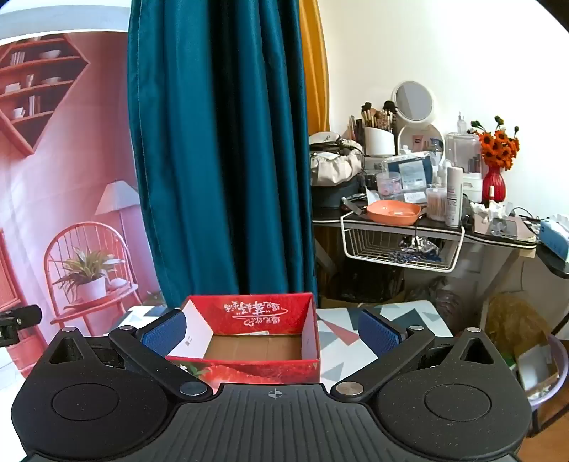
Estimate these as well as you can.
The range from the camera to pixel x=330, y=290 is 1.102 m.
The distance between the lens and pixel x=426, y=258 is 0.678 m.
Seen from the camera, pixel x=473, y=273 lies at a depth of 0.983 m.
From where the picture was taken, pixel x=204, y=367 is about 0.413 m away.
